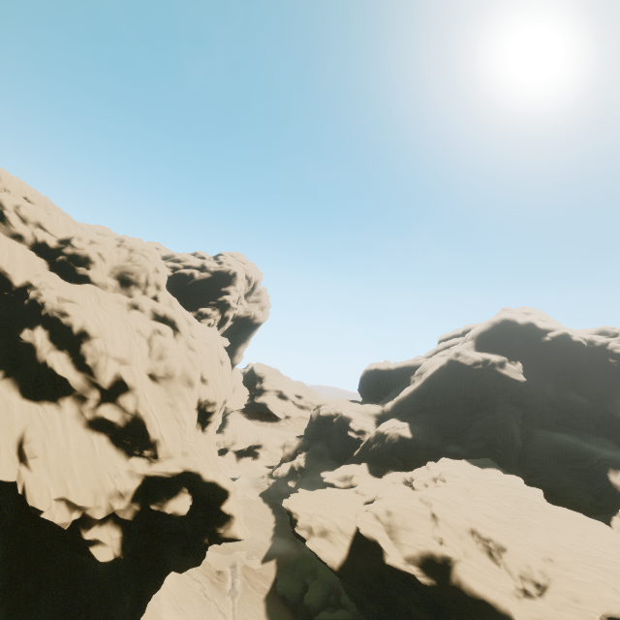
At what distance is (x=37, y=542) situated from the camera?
20469mm

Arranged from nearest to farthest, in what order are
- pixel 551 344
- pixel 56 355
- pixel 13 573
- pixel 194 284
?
pixel 13 573 < pixel 56 355 < pixel 194 284 < pixel 551 344

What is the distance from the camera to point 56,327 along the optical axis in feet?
92.8

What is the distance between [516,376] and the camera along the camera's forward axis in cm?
5819

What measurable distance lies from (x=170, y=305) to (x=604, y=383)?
75.4 metres

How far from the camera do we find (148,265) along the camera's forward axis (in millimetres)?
41156

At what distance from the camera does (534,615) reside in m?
23.8

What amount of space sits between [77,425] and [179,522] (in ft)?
36.1

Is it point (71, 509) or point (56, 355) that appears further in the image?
point (56, 355)

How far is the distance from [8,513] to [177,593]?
106 ft

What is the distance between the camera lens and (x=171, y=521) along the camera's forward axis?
23.2 m

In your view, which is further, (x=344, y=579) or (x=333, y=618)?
(x=333, y=618)

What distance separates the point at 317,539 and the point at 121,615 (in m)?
17.3

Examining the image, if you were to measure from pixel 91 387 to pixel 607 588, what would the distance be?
46266mm

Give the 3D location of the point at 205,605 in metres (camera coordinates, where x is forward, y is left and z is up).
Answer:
(39.41, 13.24, -37.62)

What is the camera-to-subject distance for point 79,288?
33625 millimetres

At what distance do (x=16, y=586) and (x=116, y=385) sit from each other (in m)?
13.5

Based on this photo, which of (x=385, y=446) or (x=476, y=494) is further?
(x=385, y=446)

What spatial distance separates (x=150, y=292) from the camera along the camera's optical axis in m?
39.5

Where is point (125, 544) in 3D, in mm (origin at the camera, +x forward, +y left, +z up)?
(21531, 12818, -16317)

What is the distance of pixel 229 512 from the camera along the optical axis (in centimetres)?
2608

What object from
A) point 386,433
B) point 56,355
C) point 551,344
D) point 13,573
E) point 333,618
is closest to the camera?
point 13,573

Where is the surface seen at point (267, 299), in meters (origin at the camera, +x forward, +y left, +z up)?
(73.31, 9.97, 2.41)
